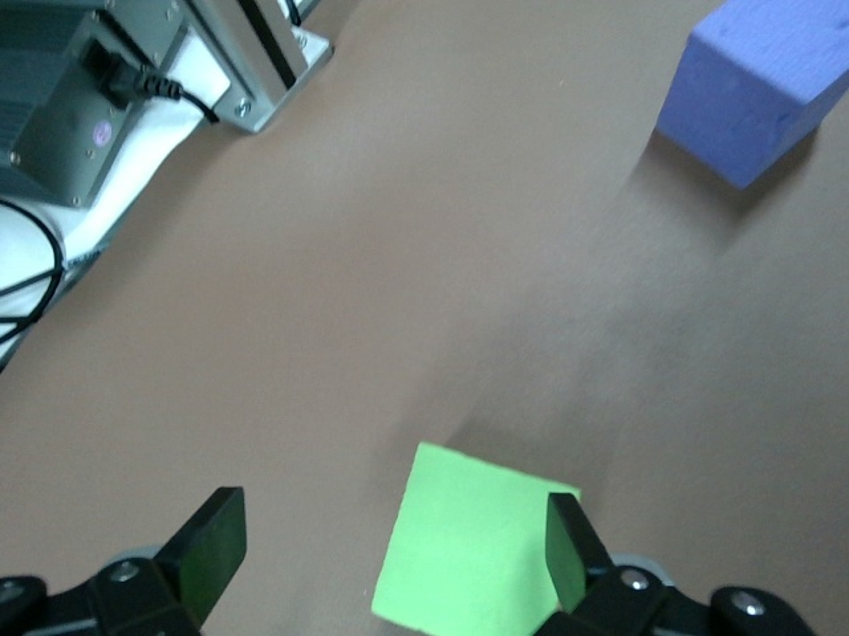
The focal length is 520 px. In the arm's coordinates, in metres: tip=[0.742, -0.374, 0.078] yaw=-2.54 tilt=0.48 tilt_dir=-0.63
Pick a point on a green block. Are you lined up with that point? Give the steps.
Green block: pixel (464, 573)
Going straight down, the gripper lands at: (410, 517)
Gap right in the image ≈ 0.018 m
Gap up in the image ≈ -0.017 m
Image right, in the arm's axes = (cos(yaw), sin(yaw)) = (cos(-2.54), sin(-2.54)) = (-0.824, -0.566)
Image up, in the arm's axes = (-sin(yaw), cos(yaw)) = (0.566, -0.824)
Move = gap right * image right + gap up * image up = 0.018 * (-0.824, -0.566) + (-0.017) * (0.566, -0.824) = (-0.024, 0.004) m
Goal = tip + move = (0.742, -0.374) + (-0.024, 0.004) = (0.718, -0.370) m
Distance to move = sqrt((-0.024)^2 + 0.004^2) = 0.024 m
Lined up (within 0.02 m)? 0.024 >= 0.02, so no
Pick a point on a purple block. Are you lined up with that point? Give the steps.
Purple block: pixel (762, 73)
Going straight down, the gripper lands at: (410, 517)
Gap right in the image ≈ 0.154 m
Gap up in the image ≈ 0.173 m
Image right, in the arm's axes = (cos(yaw), sin(yaw)) = (cos(-2.54), sin(-2.54)) = (-0.824, -0.566)
Image up, in the arm's axes = (-sin(yaw), cos(yaw)) = (0.566, -0.824)
Move = gap right * image right + gap up * image up = 0.154 * (-0.824, -0.566) + 0.173 * (0.566, -0.824) = (-0.029, -0.230) m
Goal = tip + move = (0.742, -0.374) + (-0.029, -0.230) = (0.713, -0.604) m
Distance to move = sqrt((-0.029)^2 + (-0.230)^2) = 0.232 m
Lined up (within 0.02 m)? 0.232 >= 0.02, so no
